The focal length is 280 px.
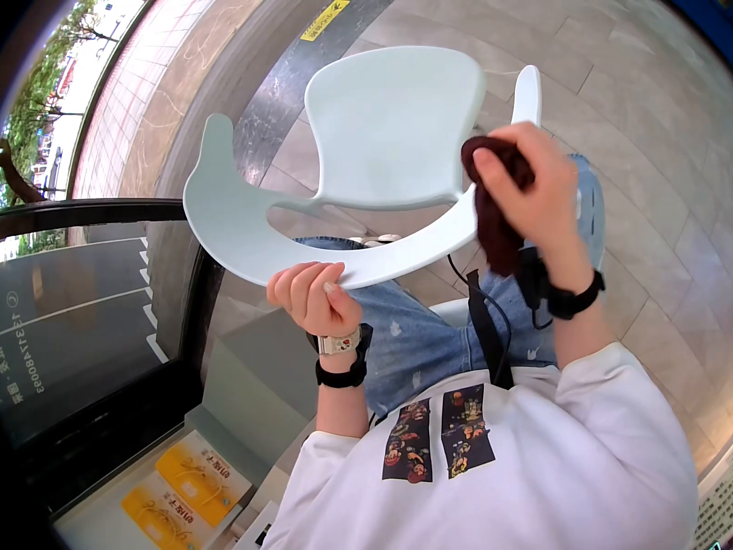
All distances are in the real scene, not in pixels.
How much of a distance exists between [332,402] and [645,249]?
1.197m

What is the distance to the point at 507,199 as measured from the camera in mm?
177

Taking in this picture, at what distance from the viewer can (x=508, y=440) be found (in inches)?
7.86

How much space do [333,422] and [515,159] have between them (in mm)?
358

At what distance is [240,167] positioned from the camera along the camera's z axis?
1138 mm

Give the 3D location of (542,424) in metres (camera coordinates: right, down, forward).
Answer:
(0.157, 0.139, 0.194)

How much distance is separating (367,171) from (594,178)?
443 millimetres

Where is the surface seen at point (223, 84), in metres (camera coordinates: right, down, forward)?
(-1.095, -1.357, 1.499)

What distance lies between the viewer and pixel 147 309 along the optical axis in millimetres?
2083

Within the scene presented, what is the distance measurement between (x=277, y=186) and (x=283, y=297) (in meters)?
1.004

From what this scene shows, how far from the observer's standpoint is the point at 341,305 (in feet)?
0.777

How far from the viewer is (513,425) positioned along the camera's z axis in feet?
0.706

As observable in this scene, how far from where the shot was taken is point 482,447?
211mm

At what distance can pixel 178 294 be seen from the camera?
4.818 ft

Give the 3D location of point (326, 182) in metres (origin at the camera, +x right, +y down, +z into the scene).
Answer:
(-0.086, -0.192, 0.562)

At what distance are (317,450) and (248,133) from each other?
1302mm

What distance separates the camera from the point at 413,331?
44.8 centimetres

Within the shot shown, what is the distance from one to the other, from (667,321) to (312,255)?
1.436m
